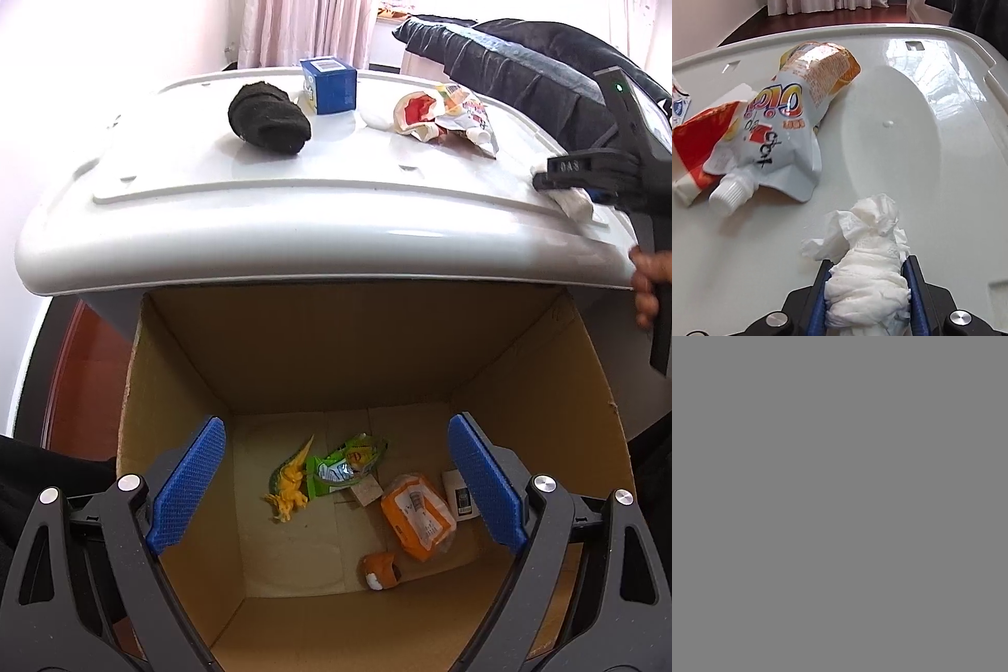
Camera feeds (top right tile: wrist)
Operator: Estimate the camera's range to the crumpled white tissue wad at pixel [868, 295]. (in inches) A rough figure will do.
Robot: 3in
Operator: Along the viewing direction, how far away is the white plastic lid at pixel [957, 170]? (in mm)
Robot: 163mm
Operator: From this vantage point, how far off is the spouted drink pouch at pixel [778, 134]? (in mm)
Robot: 157mm
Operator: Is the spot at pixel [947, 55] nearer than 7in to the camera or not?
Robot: no
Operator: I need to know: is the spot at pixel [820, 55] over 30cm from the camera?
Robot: no
